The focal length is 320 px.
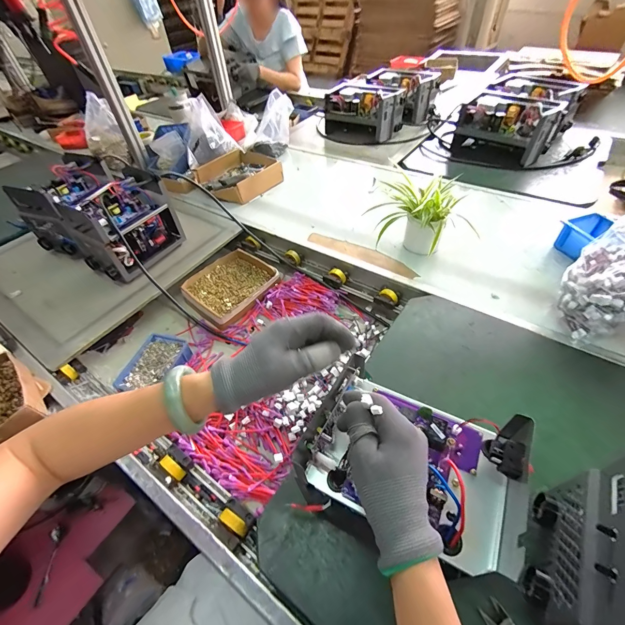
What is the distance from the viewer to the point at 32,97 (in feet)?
5.610

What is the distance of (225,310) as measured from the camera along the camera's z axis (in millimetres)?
806

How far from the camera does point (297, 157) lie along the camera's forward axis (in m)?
1.306

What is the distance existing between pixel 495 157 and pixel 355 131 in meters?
0.555

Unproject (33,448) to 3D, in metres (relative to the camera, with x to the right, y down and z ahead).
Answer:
(-0.265, 0.129, 0.304)

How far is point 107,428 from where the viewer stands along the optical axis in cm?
31.8

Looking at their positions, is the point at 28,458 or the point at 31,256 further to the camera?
the point at 31,256

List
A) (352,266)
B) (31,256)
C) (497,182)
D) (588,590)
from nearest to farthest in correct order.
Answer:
(588,590) → (352,266) → (31,256) → (497,182)

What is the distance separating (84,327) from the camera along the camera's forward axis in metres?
0.752

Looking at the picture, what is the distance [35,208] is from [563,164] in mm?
1605

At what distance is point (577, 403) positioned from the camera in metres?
0.526

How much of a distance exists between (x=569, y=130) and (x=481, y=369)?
124.6 centimetres

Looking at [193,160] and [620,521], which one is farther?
[193,160]

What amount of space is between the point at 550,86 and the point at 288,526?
165.8 cm

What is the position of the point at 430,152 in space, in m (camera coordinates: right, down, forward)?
(0.450, -0.609, 1.221)

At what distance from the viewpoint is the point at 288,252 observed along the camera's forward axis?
2.974ft

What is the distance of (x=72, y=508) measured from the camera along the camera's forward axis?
2.678 feet

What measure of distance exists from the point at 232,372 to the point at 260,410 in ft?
1.131

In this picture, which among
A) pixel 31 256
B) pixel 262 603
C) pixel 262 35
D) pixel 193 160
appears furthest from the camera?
pixel 262 35

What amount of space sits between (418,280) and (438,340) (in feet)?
0.584

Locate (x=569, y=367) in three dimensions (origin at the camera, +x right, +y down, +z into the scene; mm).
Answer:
(458, 98, 571)

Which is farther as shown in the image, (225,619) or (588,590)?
(225,619)

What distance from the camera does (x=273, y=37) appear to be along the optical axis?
5.654 feet
